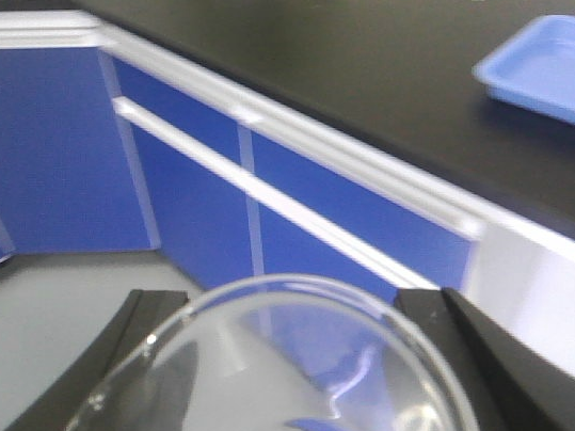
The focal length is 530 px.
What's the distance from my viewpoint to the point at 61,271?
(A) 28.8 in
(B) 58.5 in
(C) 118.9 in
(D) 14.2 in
B
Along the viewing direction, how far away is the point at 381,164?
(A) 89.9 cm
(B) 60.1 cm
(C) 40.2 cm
B
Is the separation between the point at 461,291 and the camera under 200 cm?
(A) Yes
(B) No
A
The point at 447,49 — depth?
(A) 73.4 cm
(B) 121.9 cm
A
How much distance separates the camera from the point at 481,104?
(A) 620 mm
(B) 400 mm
A
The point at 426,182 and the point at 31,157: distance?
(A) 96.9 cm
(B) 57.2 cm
A
